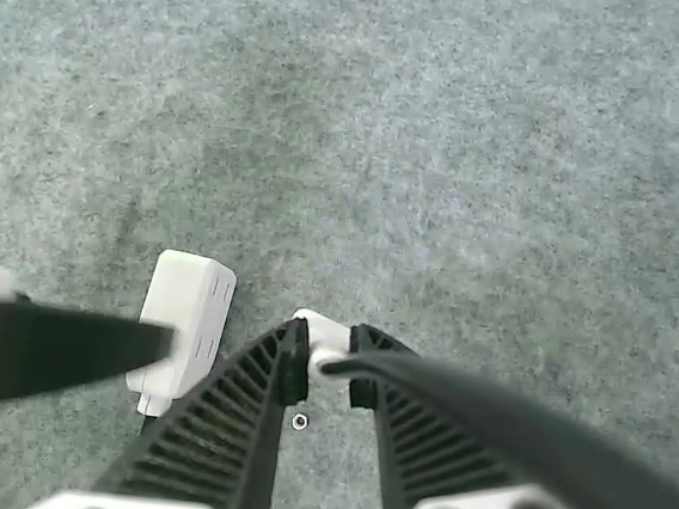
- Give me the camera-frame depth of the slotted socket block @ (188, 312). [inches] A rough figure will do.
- 8 in.
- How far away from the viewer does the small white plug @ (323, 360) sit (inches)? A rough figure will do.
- 5 in.
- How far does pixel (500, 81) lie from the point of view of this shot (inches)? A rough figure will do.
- 9 in.
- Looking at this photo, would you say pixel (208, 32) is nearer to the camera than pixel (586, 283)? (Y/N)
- N.
